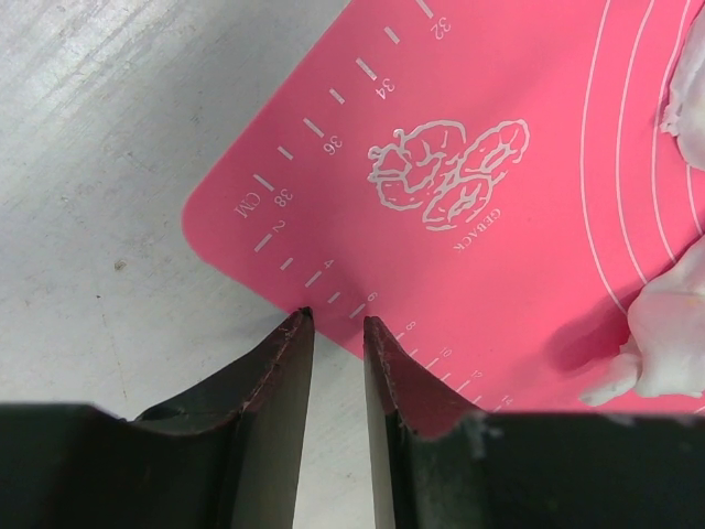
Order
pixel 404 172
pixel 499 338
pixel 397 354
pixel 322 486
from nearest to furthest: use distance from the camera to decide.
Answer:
pixel 397 354 < pixel 404 172 < pixel 499 338 < pixel 322 486

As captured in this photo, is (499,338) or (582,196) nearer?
(582,196)

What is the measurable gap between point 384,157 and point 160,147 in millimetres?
57

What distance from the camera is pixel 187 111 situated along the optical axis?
4.45 inches

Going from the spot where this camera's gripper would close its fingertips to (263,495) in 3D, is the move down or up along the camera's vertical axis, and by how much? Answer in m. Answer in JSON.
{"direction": "down", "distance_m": 0.019}

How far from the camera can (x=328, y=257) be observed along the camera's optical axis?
5.53 inches

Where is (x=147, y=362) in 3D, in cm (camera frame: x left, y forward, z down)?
(6.3, 14.6, 3.0)

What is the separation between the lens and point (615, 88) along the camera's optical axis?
13.2 cm

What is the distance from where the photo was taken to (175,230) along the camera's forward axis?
127 millimetres

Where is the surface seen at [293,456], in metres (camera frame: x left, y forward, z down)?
(0.014, 0.114, 0.046)

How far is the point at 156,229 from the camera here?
0.413 feet

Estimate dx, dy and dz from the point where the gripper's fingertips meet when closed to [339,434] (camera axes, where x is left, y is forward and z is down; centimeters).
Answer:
(0.0, 3.1, 4.6)

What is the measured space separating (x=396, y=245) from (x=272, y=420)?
0.072 metres

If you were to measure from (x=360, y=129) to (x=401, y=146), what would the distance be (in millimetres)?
12

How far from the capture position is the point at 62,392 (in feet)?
0.477

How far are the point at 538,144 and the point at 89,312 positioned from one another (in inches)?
5.35

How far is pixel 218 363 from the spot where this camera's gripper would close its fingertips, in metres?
0.040

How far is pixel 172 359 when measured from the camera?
0.483 ft

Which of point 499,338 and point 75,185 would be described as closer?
point 75,185

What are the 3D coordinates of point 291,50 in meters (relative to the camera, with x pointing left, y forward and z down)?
(0.014, 0.111, -0.050)

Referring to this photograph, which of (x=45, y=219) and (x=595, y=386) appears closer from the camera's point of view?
(x=45, y=219)

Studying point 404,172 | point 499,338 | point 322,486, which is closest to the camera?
point 404,172

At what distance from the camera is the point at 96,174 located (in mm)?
116

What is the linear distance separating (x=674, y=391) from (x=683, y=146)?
89mm

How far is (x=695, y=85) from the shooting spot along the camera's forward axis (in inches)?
5.12

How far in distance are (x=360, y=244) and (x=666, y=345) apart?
11.0 centimetres

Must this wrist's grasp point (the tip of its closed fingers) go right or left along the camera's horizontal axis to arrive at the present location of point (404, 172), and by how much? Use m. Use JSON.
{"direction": "right", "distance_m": 0.020}
